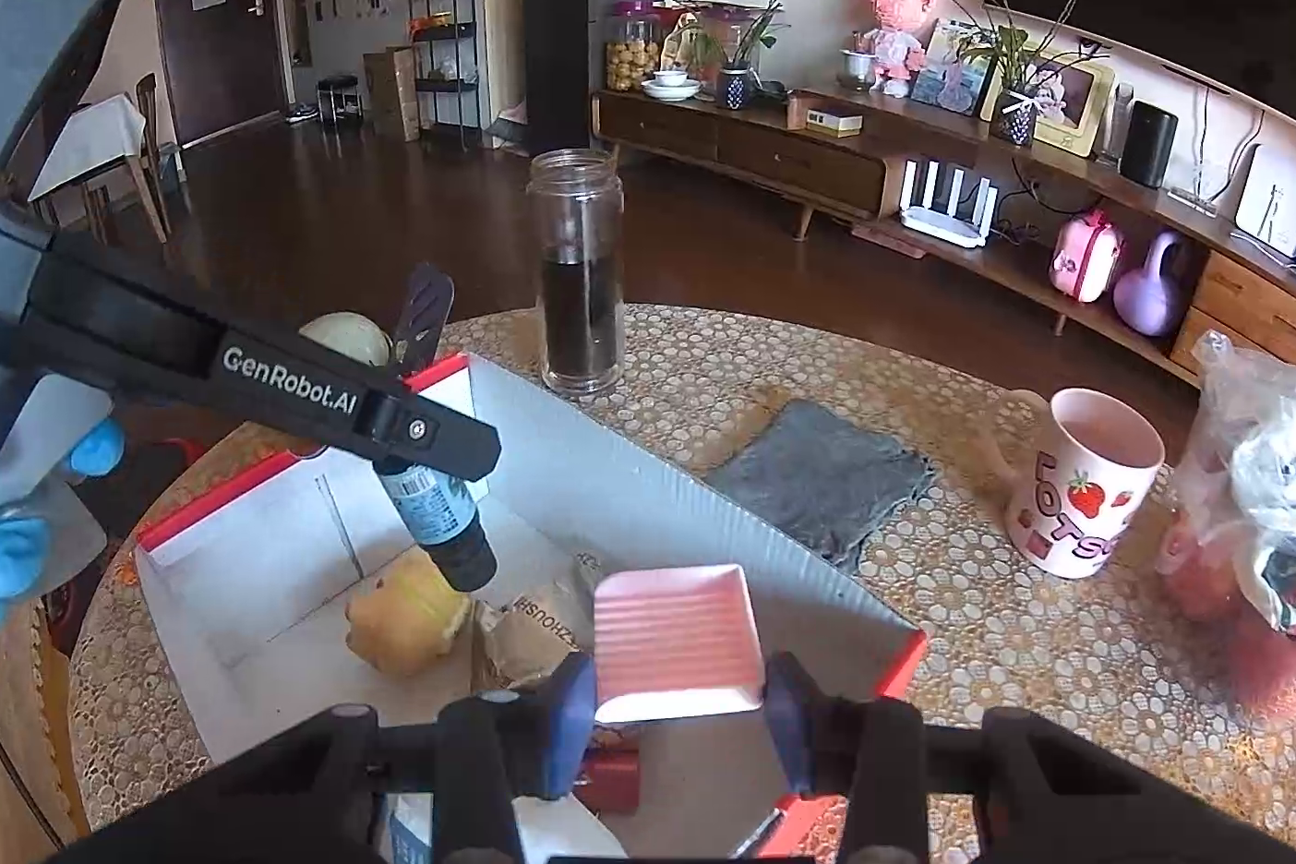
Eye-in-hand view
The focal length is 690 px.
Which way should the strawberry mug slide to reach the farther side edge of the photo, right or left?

left

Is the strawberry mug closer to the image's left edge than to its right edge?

no

